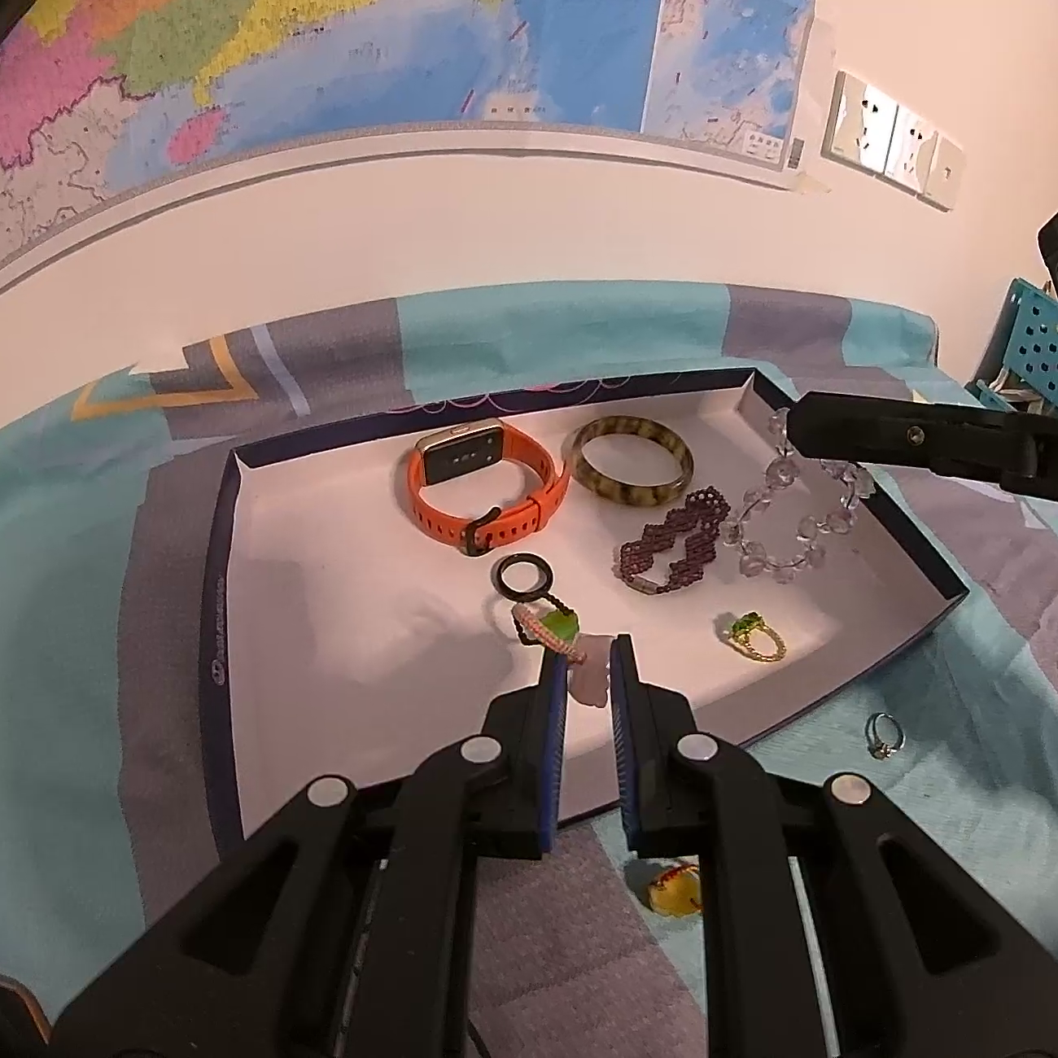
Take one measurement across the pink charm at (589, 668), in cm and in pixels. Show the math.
Physical size ≈ 1.9 cm
Edge pixels: (587, 705), (592, 635)
Apparent size = √((592 - 587)² + (705 - 635)²) = 70 px
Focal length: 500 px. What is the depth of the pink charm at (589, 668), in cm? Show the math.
Distance from the camera = focal length × physical size / apparent size = 500 × 1.9 / 70 = 13.6 cm
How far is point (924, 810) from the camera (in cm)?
14.1
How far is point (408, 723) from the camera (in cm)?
15.0
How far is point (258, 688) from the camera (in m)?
0.147
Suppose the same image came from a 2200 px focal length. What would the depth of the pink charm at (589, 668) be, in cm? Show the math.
Distance from the camera = focal length × physical size / apparent size = 2200 × 1.9 / 70 = 59.7 cm
